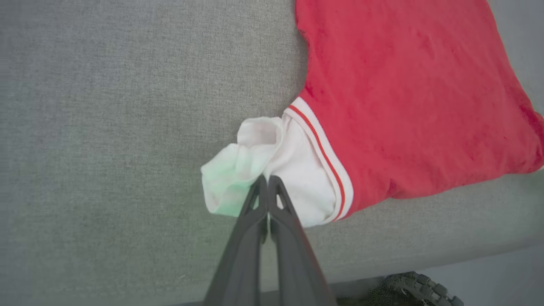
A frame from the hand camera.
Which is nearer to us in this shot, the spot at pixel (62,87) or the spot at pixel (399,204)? It looks like the spot at pixel (62,87) is nearer.
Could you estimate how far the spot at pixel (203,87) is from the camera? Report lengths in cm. I'd estimate 15.8 centimeters.
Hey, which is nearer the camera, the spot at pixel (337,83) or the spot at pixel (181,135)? The spot at pixel (181,135) is closer to the camera.
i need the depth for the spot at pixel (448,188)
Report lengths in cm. Roughly 19.5 centimeters from the viewpoint.
